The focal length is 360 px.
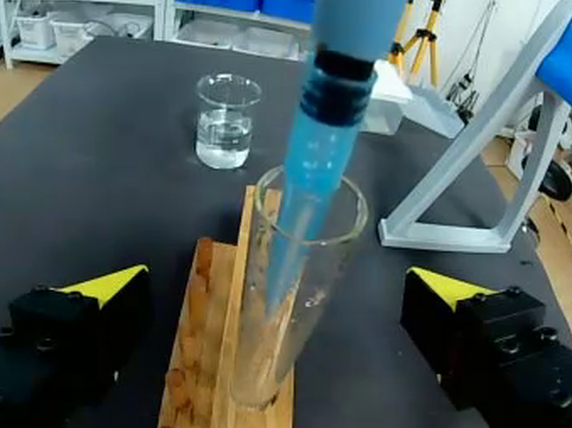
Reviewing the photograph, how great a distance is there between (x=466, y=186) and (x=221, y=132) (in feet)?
1.07

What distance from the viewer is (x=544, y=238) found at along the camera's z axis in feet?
5.36

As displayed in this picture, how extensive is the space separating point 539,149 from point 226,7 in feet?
5.17

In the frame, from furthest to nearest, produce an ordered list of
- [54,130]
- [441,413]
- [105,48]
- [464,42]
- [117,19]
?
[464,42], [117,19], [105,48], [54,130], [441,413]

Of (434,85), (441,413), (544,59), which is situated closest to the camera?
(544,59)

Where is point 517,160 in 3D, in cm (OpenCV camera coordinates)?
(146.7, -27.0, 190.1)

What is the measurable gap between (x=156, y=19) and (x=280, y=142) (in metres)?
1.56

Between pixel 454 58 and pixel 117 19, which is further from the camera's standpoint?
pixel 454 58

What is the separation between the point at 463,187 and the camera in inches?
17.05

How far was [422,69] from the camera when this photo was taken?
7.151 ft

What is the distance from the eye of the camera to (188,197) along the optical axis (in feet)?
1.10

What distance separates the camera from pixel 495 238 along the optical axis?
351 millimetres

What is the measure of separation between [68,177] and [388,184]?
1.166ft

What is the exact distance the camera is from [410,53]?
2.04 m

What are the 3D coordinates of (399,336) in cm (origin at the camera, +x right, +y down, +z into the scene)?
(9.2, 10.4, 27.3)

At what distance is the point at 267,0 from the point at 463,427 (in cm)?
167.0

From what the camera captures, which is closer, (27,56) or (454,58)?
(27,56)

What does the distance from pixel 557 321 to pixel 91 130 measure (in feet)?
1.89

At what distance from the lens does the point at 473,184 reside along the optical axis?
44.2 cm

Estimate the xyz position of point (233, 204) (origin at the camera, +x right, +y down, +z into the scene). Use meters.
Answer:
(-0.050, -0.009, 0.342)

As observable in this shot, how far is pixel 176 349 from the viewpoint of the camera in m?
0.22

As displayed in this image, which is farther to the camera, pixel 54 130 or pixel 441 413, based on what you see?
pixel 54 130

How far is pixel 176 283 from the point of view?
27.1cm
